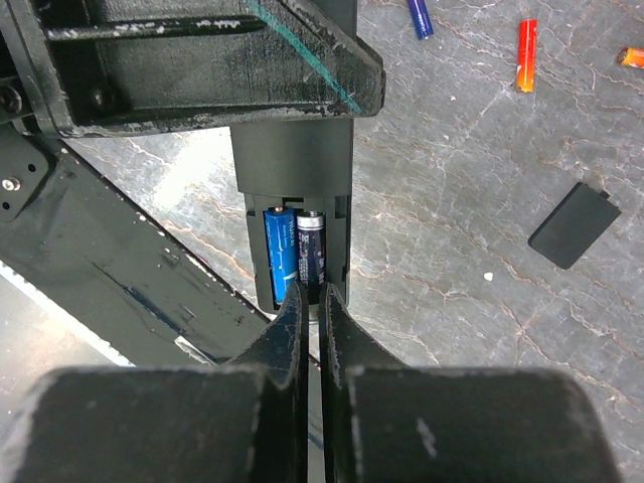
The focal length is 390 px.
Along the camera's viewing axis, the spot at (254, 86) is ten centimetres out.
The spot at (508, 37) is at a depth of twenty-six centimetres.
The spot at (81, 88) is at a depth of ten centimetres.
Weighing the spot at (185, 108) against the spot at (587, 361) for camera distance, the nearer is the spot at (185, 108).
Looking through the camera, the spot at (479, 27) is about twenty-six centimetres away.
